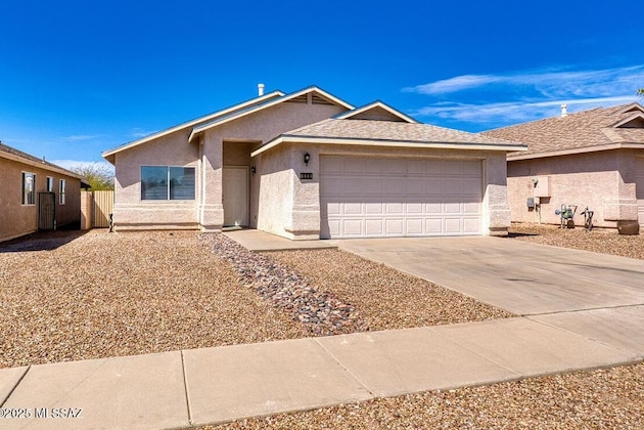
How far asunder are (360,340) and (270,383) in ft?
4.43

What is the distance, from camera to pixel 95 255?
10279 millimetres

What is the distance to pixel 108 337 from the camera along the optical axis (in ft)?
14.9

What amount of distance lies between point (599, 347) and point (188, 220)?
15.3 metres

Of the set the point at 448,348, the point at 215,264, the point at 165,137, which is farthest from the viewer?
the point at 165,137

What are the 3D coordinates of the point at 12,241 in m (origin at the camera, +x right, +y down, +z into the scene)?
(-10.43, 0.88, 14.31)

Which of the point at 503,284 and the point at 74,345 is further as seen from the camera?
the point at 503,284

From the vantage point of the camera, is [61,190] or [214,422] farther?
[61,190]

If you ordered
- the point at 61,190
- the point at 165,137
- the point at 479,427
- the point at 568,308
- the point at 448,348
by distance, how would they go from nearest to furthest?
the point at 479,427
the point at 448,348
the point at 568,308
the point at 165,137
the point at 61,190

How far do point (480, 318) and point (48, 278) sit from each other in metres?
7.13

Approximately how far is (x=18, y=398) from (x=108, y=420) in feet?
2.84

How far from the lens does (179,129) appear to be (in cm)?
1675

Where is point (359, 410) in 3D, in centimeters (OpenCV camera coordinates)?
(27, 141, 310)

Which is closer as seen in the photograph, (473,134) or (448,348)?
(448,348)

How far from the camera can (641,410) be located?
3.12m

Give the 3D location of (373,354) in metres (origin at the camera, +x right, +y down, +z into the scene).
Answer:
(0.50, 1.36, 4.15)

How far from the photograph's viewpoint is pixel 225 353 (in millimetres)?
4142

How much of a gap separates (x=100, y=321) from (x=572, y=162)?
1856 cm

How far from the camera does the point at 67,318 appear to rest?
16.9 ft

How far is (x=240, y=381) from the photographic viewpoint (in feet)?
11.6

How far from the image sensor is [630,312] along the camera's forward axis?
552 centimetres

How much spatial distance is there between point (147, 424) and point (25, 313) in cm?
357

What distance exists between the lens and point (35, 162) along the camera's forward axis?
16988 mm
